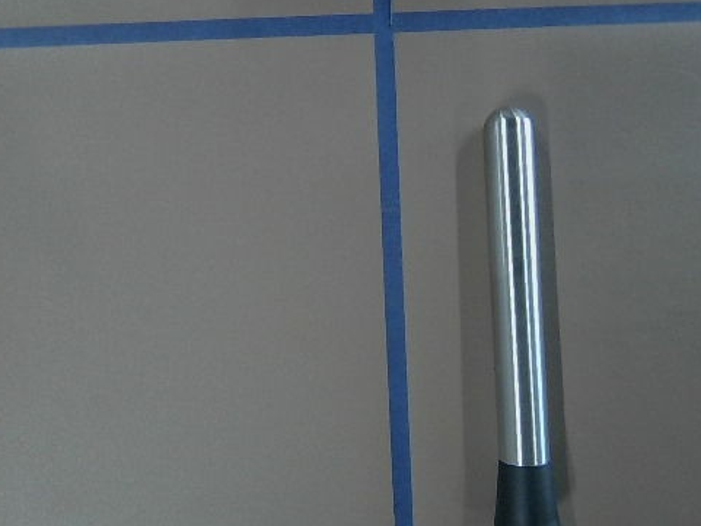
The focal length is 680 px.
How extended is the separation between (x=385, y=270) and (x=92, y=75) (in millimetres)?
176

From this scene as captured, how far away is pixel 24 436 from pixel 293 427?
0.137m

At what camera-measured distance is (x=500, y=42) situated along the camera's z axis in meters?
0.343

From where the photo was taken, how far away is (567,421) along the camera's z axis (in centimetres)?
34.7

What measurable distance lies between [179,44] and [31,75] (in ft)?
0.248

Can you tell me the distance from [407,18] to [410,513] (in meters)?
0.253

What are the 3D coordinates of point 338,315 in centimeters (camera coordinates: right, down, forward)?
(-0.6, 2.7, 34.6)

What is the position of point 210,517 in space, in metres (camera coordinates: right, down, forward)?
(-0.072, 0.131, 0.347)

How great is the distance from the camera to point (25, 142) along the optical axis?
342 mm

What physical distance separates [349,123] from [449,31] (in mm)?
68

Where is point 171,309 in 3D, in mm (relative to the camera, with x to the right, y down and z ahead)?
(-91, 24, 345)

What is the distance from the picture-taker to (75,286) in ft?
1.129

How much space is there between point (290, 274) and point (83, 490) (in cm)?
15.3

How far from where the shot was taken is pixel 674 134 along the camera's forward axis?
13.56 inches

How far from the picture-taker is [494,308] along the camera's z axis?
0.344 m

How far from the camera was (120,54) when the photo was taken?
1.120ft

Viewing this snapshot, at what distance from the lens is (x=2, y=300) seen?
0.344 metres

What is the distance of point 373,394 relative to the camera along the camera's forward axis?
0.347m
